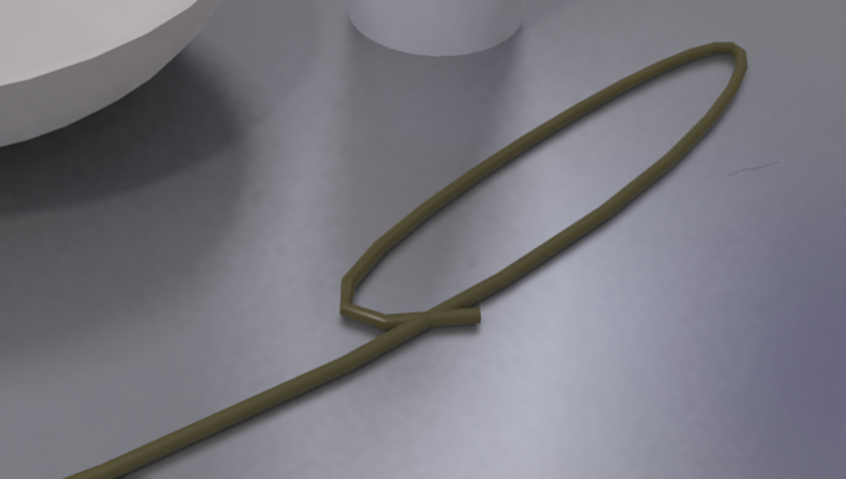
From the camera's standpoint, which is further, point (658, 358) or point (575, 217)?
point (575, 217)

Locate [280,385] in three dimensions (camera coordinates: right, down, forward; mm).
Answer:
(-31, 32, 239)

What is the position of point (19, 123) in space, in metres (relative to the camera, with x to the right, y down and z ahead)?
(-0.099, -0.029, 0.265)

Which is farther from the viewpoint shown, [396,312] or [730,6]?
[730,6]

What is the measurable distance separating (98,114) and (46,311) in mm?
81

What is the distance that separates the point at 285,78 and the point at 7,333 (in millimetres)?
123

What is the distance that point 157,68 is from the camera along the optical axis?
29.0 cm

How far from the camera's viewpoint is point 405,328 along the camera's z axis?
0.831ft

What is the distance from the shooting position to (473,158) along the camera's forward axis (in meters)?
0.309

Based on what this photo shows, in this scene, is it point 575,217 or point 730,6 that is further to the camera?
point 730,6

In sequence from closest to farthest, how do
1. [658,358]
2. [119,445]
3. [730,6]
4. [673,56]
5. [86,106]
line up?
[119,445] < [658,358] < [86,106] < [673,56] < [730,6]

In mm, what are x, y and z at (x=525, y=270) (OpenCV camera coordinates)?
(26, 8, 271)

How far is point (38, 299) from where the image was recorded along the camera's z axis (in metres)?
0.262

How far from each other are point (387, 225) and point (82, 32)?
13.1cm

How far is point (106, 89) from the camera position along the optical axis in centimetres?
27.5

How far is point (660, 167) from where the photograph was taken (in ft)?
0.992

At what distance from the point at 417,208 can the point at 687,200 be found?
7.5 cm

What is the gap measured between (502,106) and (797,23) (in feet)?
0.383

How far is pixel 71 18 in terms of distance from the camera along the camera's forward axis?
351 mm

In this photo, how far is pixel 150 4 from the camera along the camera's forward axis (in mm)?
348

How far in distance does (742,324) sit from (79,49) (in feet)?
0.706

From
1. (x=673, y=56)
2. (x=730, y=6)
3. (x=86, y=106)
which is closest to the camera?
(x=86, y=106)

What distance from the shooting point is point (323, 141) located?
31.3 cm
